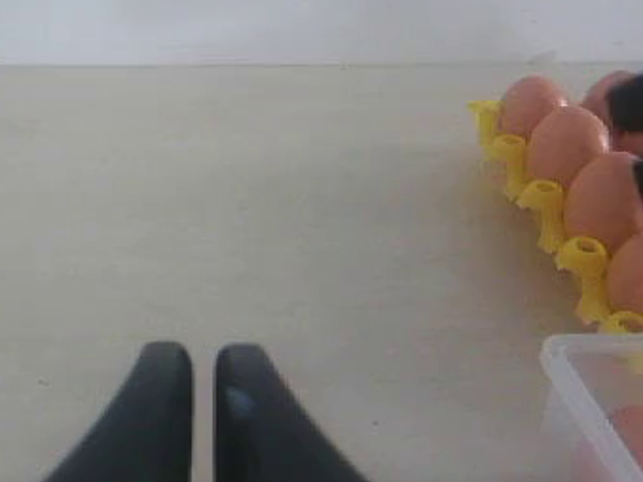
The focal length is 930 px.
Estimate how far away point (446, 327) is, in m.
0.402
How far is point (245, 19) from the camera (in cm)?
60.5
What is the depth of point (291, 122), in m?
0.560
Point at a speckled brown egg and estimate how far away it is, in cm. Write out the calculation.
Location: (532, 95)
Opposite edges: (498, 130), (553, 83)
Size in pixels = √((553 − 498)² + (130 − 83)²) = 72 px
True size ≈ 3.6 cm
Distance from the camera = focal length × true size / size in pixels = 930 × 3.6 / 72 = 46.5 cm
